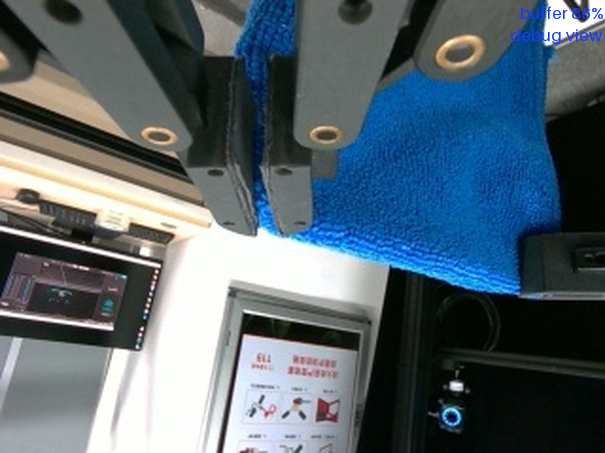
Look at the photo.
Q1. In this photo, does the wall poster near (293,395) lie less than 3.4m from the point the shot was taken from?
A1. yes

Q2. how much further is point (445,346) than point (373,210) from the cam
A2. 1.30m, approximately.

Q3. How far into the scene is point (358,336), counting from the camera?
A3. I'd estimate 1.60m.

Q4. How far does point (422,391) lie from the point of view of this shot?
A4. 1.34m from the camera.

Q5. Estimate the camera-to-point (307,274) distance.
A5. Point (307,274) sits about 1.51m away.

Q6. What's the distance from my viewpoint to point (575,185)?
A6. Approximately 1.44m.

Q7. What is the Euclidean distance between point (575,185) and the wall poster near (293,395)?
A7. I'd say 1.23m.

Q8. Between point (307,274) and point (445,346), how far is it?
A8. roughly 0.55m

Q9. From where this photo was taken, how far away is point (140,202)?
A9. It's roughly 1.22m from the lens.

